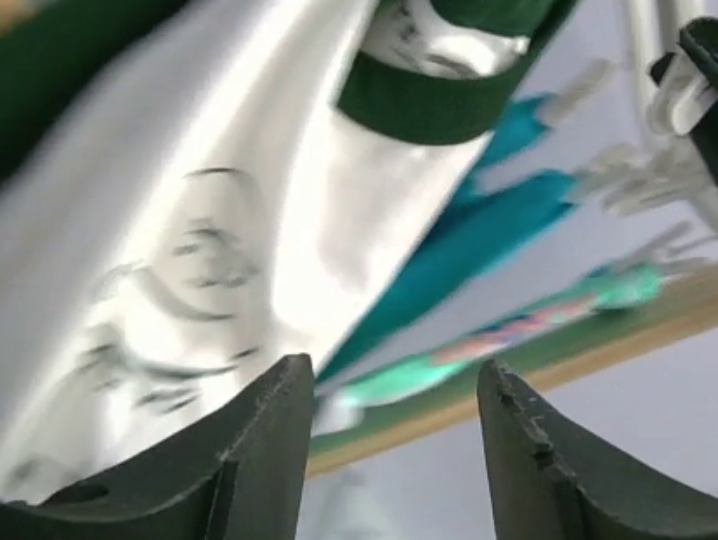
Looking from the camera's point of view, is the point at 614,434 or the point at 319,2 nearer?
the point at 319,2

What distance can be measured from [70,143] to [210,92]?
63 millimetres

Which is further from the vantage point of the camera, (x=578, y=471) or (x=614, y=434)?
(x=614, y=434)

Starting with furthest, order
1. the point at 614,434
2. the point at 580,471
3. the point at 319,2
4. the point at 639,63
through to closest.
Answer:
the point at 614,434 > the point at 639,63 > the point at 319,2 > the point at 580,471

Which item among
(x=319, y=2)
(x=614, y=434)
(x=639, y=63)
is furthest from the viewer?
(x=614, y=434)

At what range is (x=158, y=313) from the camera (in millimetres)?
286

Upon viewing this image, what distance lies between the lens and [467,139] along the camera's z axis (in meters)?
0.27

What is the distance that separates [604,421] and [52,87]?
1.991 feet

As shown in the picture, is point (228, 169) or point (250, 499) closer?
point (250, 499)

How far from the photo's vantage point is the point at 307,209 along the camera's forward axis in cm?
27.8

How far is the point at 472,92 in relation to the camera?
10.15 inches

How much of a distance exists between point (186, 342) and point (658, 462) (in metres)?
0.59

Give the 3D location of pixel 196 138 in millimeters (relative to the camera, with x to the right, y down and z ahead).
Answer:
(-56, -46, 242)

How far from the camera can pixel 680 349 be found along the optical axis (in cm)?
63.5

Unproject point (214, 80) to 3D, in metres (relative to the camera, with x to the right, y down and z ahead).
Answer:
(-0.049, -0.064, 0.233)

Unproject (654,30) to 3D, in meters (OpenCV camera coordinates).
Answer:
(0.149, -0.121, 0.333)

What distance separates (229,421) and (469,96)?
18.9cm

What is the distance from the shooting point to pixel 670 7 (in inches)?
12.56

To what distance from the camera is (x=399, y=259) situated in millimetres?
297

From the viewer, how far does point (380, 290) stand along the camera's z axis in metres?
0.30

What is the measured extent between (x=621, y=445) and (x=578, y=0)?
563 millimetres

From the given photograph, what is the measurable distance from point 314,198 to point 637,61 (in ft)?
0.66

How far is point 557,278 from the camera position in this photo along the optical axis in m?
0.61
